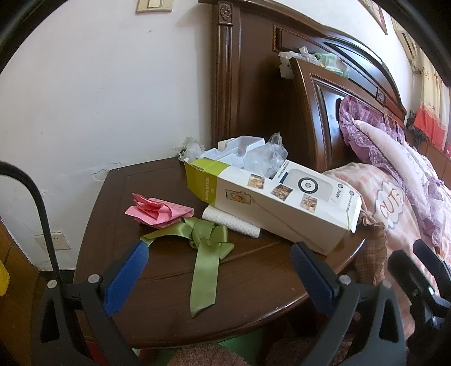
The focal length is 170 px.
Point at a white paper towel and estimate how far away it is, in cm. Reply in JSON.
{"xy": [212, 214], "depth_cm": 23.1}
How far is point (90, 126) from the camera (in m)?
0.313
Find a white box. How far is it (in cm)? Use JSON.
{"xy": [301, 205], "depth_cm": 17.8}
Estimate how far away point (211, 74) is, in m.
0.345
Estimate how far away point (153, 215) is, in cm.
20.5
